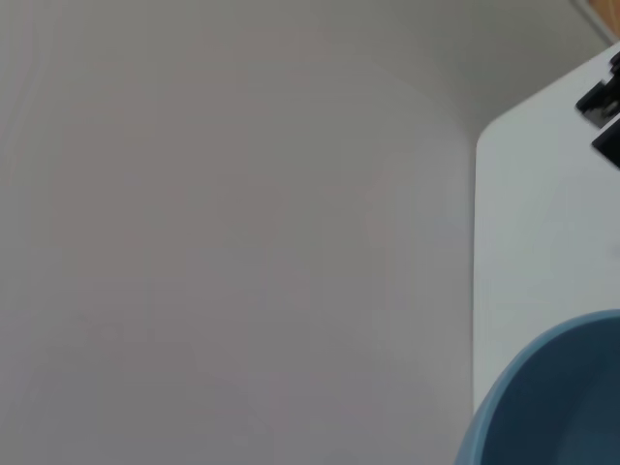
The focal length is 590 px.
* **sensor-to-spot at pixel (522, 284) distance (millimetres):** 511
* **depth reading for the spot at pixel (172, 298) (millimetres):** 349
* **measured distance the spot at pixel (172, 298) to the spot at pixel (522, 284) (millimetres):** 311
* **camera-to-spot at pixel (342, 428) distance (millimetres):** 391
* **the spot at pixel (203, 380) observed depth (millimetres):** 344
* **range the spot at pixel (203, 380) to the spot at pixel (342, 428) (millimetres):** 105
